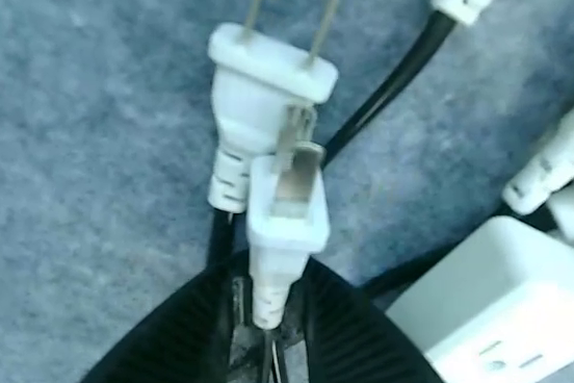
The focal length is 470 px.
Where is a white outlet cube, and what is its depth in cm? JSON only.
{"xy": [502, 310], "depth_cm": 8.7}
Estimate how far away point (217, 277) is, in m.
0.108
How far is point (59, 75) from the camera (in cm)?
9.7
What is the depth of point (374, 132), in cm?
10.2
